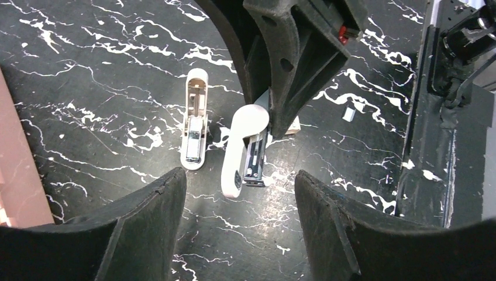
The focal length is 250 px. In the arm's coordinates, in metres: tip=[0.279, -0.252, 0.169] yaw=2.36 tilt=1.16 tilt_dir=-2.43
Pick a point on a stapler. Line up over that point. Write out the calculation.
Stapler: at (195, 120)
Spot straight below the gripper: (235, 176)
Gap right in the image ≈ -0.029 m
Gap up in the image ≈ 0.081 m
Image right, in the arm's axes = (cos(yaw), sin(yaw)) = (cos(2.36), sin(2.36)) = (-0.710, 0.704)
Image up, in the arm's axes = (-sin(yaw), cos(yaw)) = (-0.704, -0.710)
Move = gap right × image right + gap up × image up = -0.029 × (-0.710, 0.704) + 0.081 × (-0.704, -0.710) = (-0.036, -0.078) m
Goal = tip + move = (0.279, -0.252) + (-0.036, -0.078) = (0.243, -0.330) m
Distance to move = √((-0.036)² + (-0.078)²) = 0.086 m
Lined up before moving (within 0.02 m)? 0.086 ≥ 0.02, so no
